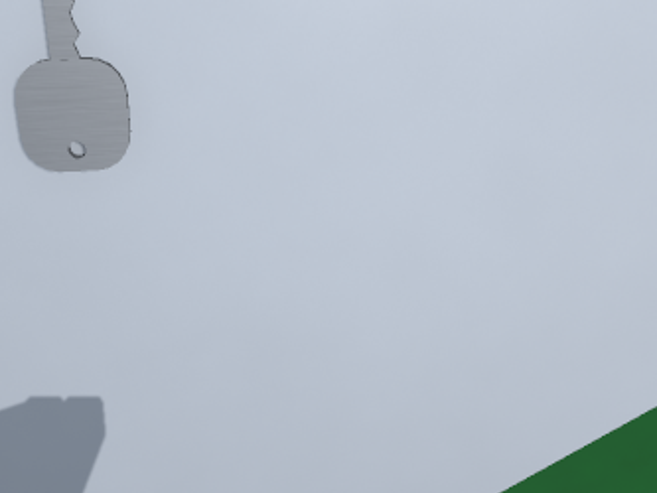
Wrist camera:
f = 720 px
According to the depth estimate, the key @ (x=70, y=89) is 0.155 m from the camera.
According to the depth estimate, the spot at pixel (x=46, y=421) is 0.188 m from the camera.
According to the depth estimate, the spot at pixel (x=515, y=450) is 0.218 m from the camera.
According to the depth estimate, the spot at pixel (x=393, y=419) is 0.207 m from the camera.
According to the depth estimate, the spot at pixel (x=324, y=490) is 0.213 m from the camera.
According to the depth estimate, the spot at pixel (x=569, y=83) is 0.180 m from the camera.
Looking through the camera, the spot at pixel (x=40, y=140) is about 0.158 m away.
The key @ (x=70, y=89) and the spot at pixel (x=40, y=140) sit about 0.014 m from each other.
